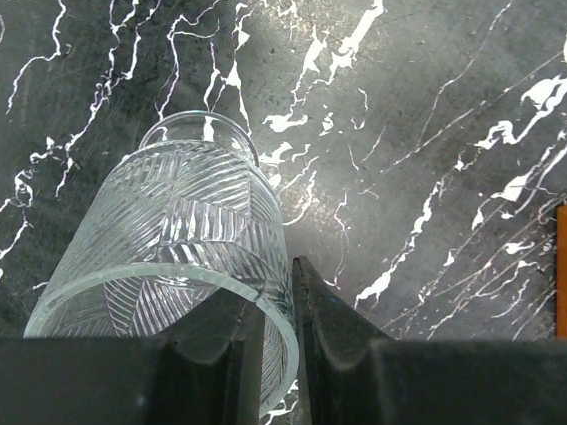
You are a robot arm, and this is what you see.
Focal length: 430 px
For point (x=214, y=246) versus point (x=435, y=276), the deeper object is point (x=435, y=276).
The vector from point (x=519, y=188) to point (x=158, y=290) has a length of 23.5 cm.
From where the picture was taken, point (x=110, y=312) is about 14.2 cm away.
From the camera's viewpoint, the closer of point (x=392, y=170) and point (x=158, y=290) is point (x=158, y=290).
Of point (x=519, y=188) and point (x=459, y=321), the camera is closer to point (x=519, y=188).
